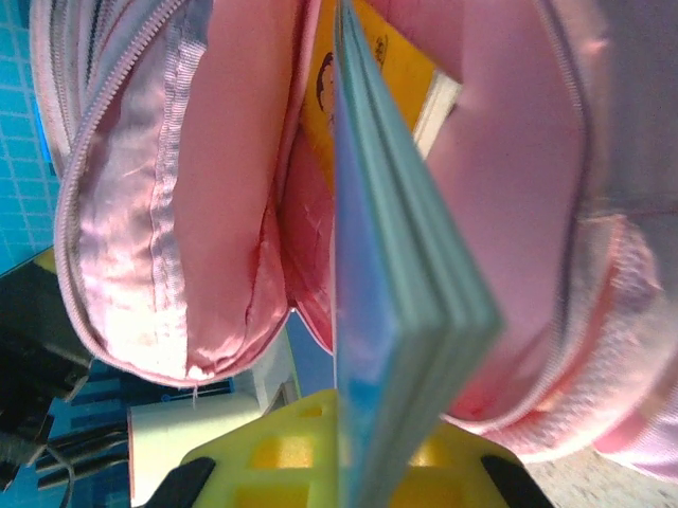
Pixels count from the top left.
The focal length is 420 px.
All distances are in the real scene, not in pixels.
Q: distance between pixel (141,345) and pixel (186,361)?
33 millimeters.
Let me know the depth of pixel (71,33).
155 millimeters.
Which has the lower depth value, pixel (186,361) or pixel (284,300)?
Pixel (186,361).
